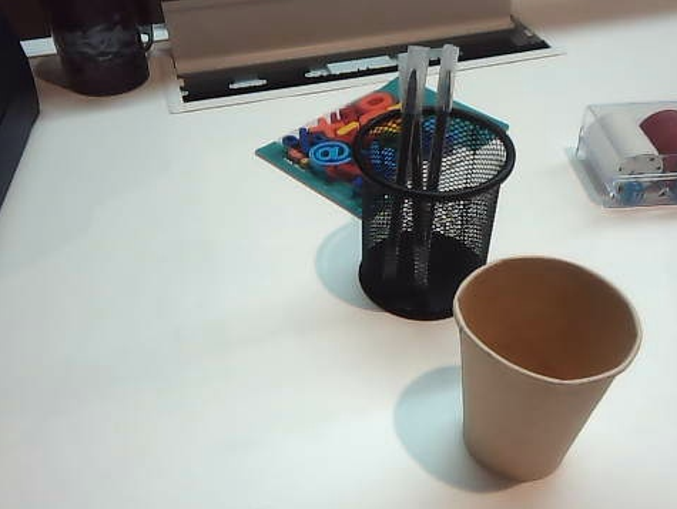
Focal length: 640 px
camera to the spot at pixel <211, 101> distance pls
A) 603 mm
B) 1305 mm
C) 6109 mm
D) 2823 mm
A
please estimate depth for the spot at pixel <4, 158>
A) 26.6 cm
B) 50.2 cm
B
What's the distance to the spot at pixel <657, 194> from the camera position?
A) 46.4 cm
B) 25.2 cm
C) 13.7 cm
A
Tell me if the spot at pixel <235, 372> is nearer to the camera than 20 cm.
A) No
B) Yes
A
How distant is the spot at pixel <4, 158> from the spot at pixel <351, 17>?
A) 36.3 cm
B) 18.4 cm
A
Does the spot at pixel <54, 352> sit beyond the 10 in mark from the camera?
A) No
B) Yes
B
